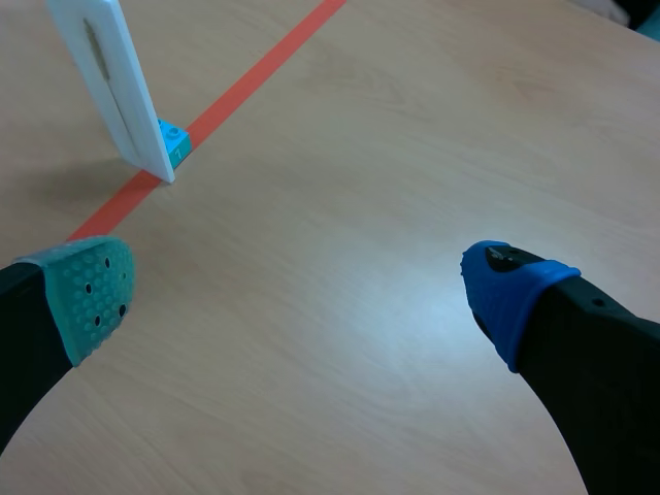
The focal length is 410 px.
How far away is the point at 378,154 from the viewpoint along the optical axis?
1.194ft

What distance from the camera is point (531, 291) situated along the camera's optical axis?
85 millimetres

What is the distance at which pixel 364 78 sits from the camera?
403 millimetres

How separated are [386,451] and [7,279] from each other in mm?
244

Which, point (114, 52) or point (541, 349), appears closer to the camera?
point (541, 349)

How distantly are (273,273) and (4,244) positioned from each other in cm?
19.5

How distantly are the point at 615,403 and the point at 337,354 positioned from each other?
227 mm

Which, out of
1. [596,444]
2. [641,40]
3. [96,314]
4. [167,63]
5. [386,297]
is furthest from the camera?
[641,40]

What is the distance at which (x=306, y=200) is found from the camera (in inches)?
13.15

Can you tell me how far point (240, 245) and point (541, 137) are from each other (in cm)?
31.1

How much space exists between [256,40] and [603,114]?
1.224 feet

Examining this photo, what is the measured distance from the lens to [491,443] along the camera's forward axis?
27.0cm

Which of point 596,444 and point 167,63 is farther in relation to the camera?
point 167,63

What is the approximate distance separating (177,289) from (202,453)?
11.0cm

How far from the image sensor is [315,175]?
34.6cm

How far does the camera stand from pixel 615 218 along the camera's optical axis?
367mm

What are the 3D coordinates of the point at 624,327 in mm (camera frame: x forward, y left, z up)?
(64, -47, -13)

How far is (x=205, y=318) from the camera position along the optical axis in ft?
0.929

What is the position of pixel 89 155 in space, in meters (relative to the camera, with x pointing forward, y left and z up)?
(0.327, 0.203, 0.074)

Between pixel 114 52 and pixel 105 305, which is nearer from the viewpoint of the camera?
pixel 105 305

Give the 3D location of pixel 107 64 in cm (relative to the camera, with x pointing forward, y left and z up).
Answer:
(23.2, 13.3, 10.5)

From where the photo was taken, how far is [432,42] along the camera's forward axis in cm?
44.0

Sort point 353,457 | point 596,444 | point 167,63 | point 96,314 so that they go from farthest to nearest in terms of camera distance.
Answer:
point 167,63 > point 353,457 > point 96,314 > point 596,444
